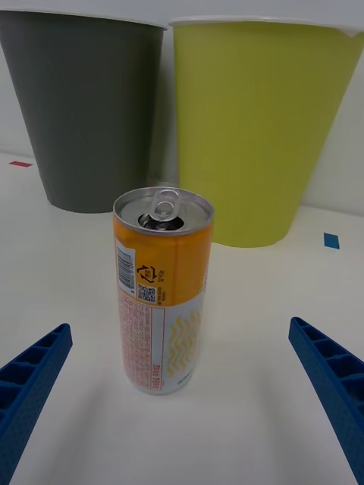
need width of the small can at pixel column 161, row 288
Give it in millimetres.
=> 47 millimetres
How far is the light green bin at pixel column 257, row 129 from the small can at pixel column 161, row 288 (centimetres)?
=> 21.1 centimetres
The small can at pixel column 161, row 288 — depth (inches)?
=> 5.7 inches
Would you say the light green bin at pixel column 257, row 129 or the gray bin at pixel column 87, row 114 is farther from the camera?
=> The gray bin
